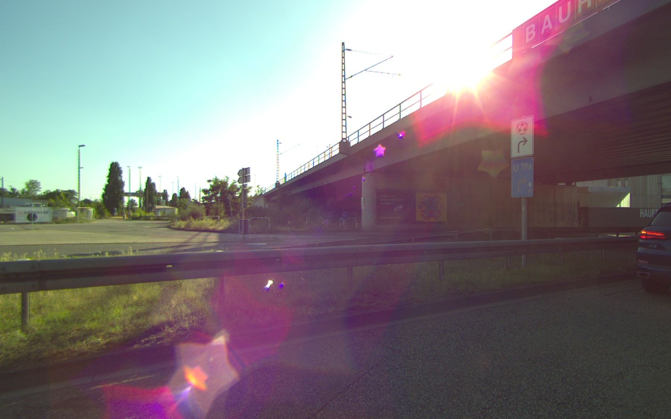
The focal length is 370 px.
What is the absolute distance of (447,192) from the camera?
34.2 m

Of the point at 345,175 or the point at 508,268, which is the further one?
the point at 345,175

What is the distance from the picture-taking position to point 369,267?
7.65 meters

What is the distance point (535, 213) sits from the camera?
3921cm

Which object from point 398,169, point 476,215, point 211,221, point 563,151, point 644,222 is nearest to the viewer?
point 644,222

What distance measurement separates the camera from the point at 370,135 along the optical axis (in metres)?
25.5

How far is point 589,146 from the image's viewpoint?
818 inches

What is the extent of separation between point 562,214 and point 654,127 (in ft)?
92.2

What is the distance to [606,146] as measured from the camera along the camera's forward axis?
823 inches

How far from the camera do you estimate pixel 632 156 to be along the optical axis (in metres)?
24.6

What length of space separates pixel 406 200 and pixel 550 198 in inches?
763

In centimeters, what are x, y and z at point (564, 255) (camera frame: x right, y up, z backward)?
(620, -119, -991)

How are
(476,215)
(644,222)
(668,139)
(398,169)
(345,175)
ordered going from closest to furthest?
(644,222) < (668,139) < (398,169) < (476,215) < (345,175)

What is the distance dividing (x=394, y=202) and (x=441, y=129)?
11.5 metres

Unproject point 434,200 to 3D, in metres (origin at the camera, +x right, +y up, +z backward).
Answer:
(9.08, 0.80, -33.43)

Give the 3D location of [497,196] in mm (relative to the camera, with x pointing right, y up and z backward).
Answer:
(16310, 1292, -36809)

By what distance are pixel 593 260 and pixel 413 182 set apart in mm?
23618

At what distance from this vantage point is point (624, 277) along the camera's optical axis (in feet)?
27.1

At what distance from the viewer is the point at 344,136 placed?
101 feet

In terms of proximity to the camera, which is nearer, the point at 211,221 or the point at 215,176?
the point at 211,221

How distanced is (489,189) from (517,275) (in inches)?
1247

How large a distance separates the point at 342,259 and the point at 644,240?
5459 millimetres

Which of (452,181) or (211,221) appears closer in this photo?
(211,221)
